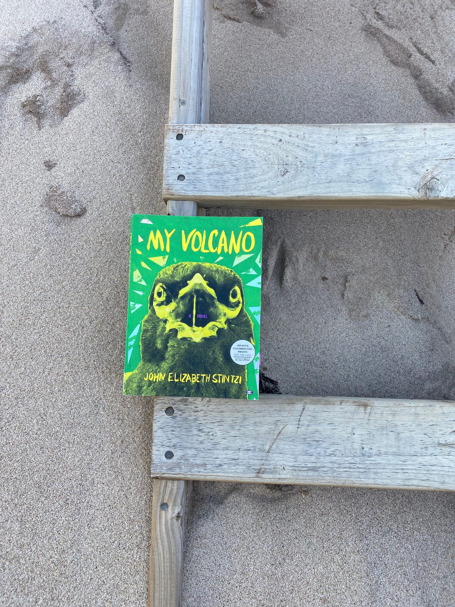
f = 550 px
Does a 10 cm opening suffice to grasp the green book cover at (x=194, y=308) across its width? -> no
